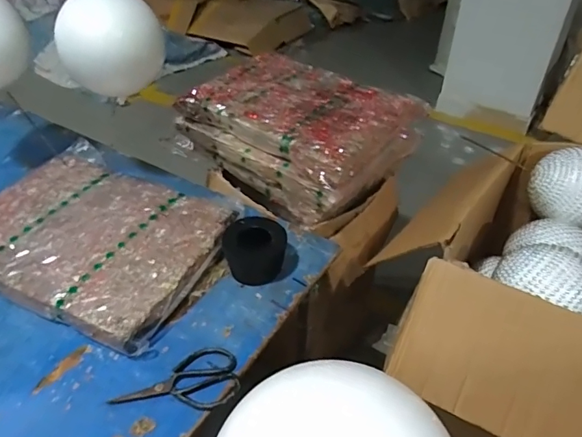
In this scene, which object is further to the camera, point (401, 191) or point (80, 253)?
point (401, 191)

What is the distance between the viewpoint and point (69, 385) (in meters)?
0.72

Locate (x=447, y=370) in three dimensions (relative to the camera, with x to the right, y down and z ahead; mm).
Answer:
(282, 274, 834)

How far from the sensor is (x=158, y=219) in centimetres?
93.2

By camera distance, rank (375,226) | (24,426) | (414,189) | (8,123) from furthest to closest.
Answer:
(414,189)
(8,123)
(375,226)
(24,426)

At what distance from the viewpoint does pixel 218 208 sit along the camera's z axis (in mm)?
954

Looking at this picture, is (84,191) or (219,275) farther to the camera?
(84,191)

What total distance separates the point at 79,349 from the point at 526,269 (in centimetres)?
82.0

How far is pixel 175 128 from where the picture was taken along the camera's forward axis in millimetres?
1315

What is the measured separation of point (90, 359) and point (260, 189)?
22.79 inches

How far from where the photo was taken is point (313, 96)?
118.8 cm

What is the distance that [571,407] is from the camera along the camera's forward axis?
2.582 feet

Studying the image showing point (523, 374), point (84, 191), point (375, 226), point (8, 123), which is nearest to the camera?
point (523, 374)

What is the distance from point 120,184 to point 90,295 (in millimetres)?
339

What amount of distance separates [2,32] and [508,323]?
1.16m

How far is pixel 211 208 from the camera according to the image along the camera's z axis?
0.96 metres

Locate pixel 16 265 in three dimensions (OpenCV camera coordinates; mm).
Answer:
(-502, 85, 849)

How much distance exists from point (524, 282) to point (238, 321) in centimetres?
54.5

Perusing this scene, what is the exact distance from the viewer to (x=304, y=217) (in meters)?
1.07

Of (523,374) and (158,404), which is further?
(523,374)

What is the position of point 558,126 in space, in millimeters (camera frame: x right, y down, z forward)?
(727, -250, 1257)

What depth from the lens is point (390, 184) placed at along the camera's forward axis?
1201mm

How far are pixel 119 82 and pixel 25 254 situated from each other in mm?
378
